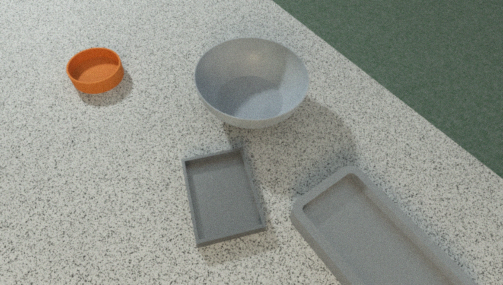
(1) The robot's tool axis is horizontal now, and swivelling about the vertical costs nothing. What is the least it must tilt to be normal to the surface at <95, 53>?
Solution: 1°.
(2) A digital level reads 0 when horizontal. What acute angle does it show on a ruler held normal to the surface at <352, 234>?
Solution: 90°.
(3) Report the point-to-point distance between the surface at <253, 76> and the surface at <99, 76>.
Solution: 19.5 centimetres.
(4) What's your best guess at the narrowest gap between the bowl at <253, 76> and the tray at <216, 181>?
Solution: 2.1 centimetres.
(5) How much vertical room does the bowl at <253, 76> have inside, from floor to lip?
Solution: 4.1 centimetres.
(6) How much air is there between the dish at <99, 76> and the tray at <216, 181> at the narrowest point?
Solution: 14.6 centimetres.
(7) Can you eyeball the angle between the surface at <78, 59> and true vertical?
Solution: 1°.
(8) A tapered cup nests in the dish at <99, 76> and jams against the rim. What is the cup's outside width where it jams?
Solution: 6.0 centimetres.
